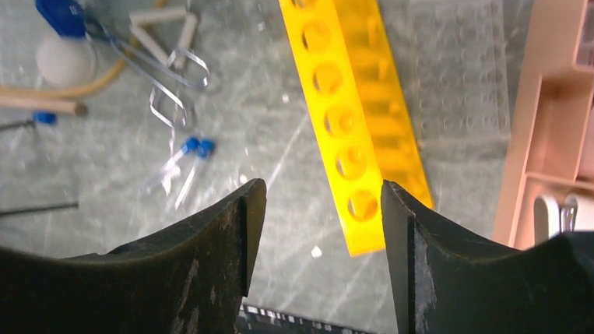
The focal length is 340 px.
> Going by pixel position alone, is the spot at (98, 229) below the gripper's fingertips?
yep
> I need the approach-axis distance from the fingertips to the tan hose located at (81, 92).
20 cm
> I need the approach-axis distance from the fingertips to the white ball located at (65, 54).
23 cm
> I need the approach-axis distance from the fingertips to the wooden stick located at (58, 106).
18 cm
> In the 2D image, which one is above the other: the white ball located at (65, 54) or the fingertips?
the white ball located at (65, 54)
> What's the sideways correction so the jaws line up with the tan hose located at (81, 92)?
left 27 cm
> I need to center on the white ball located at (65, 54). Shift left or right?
left
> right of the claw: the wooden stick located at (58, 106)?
nope
